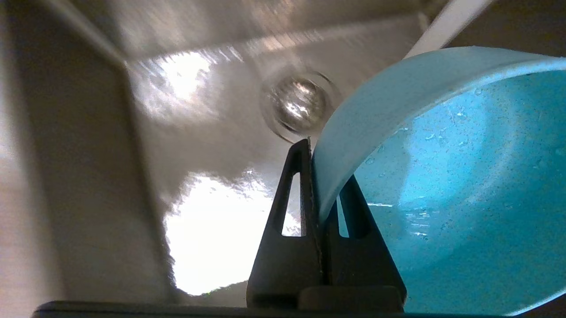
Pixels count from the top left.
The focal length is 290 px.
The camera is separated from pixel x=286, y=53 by 450 millimeters.
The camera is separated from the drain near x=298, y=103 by 445 millimeters.
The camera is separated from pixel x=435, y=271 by 145 millimeters.
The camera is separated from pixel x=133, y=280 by 295 millimeters.
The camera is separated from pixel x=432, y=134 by 137 millimeters.
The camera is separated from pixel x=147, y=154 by 408 millimeters.
